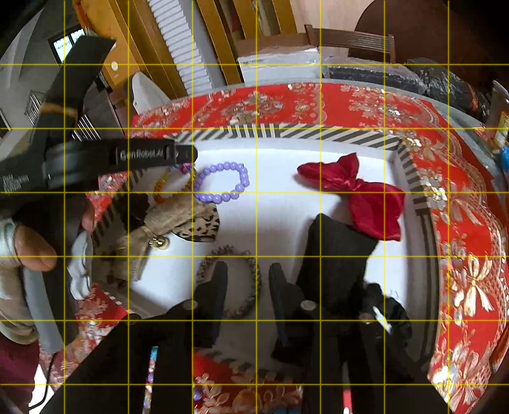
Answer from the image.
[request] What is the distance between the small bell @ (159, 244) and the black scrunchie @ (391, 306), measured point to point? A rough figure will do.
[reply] 207 mm.
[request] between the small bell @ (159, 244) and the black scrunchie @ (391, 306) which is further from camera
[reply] The small bell.
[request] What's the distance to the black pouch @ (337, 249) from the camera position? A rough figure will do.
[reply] 112 mm.
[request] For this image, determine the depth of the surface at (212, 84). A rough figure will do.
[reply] 923 mm.
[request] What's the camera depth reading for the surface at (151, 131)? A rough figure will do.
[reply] 413 mm.
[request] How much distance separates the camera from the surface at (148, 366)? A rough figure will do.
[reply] 54 mm.
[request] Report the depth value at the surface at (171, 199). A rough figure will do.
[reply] 185 mm.
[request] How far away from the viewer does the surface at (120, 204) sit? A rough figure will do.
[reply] 195 mm.
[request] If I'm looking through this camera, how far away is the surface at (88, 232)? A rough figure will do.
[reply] 99 mm.
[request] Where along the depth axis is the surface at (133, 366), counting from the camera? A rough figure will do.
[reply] 43 mm.
